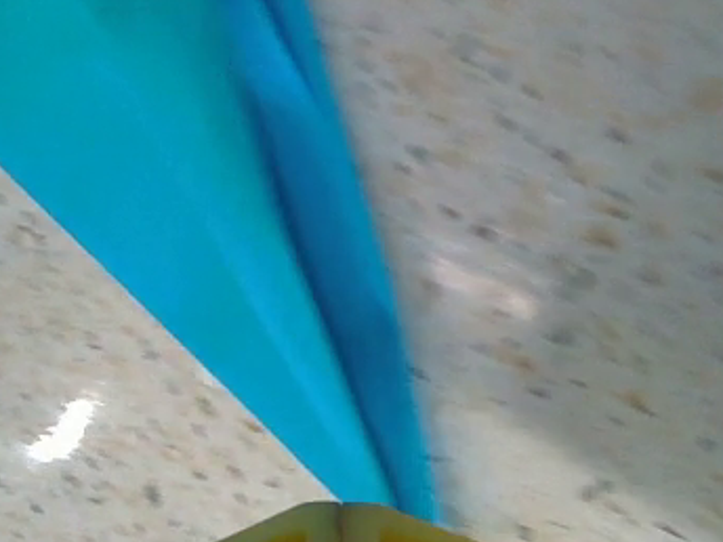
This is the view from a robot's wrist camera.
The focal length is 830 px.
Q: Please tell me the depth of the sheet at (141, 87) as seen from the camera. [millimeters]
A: Somewhere near 128 millimeters.
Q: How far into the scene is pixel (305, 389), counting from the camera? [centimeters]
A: Approximately 12.7 centimeters.
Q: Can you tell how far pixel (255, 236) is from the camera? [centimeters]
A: The depth is 12.3 centimeters.
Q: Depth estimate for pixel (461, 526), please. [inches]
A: Roughly 4.7 inches from the viewpoint.
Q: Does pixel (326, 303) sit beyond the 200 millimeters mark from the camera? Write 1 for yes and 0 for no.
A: 0
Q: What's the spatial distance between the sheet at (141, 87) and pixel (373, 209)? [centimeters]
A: That's roughly 4.5 centimeters.
